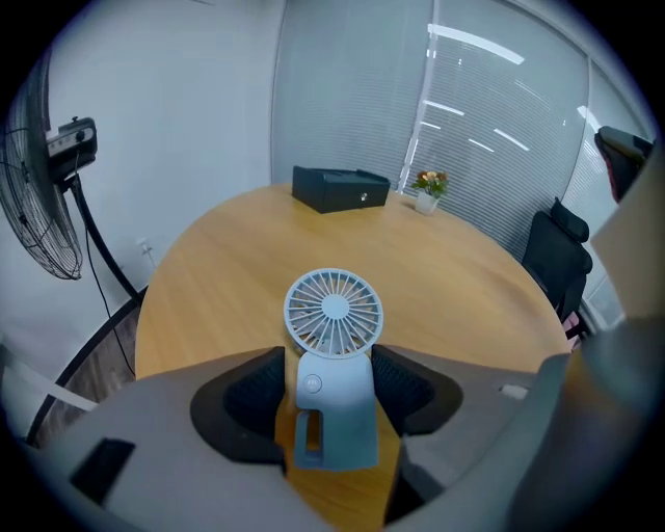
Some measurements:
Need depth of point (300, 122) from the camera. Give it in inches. 36.7
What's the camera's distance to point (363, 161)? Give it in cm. 94.4
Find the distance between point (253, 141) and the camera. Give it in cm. 103.7
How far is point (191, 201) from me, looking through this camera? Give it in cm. 86.4
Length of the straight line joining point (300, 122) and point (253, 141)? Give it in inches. 17.5
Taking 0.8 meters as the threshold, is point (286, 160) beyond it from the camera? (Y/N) Y
